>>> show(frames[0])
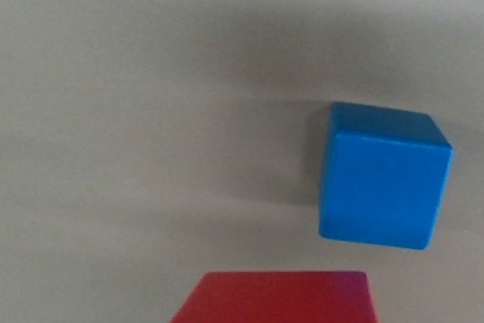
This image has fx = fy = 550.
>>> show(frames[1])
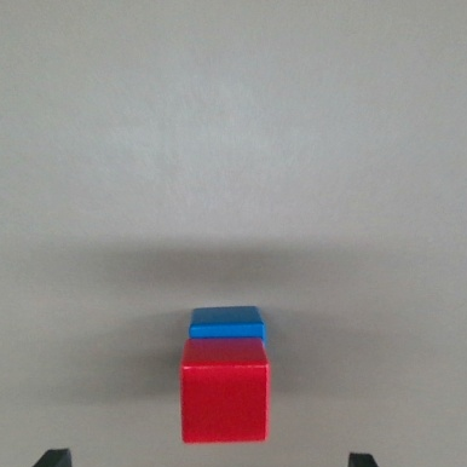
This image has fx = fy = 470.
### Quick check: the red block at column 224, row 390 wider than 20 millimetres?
Yes

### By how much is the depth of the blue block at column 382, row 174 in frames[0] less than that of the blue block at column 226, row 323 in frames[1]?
81 millimetres

